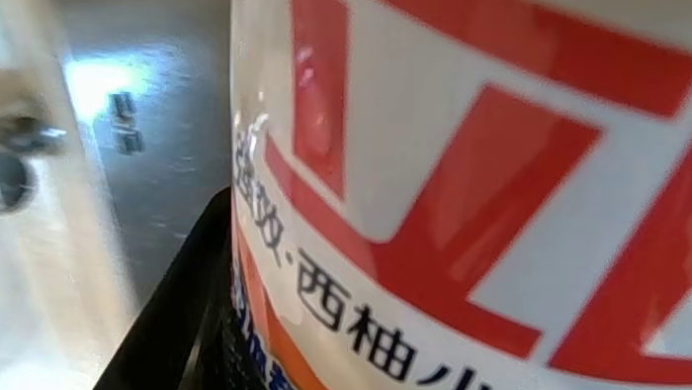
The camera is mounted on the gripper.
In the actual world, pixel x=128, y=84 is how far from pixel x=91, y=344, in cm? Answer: 32.1
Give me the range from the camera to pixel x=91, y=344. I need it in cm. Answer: 65.6
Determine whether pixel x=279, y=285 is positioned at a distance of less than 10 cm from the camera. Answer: yes
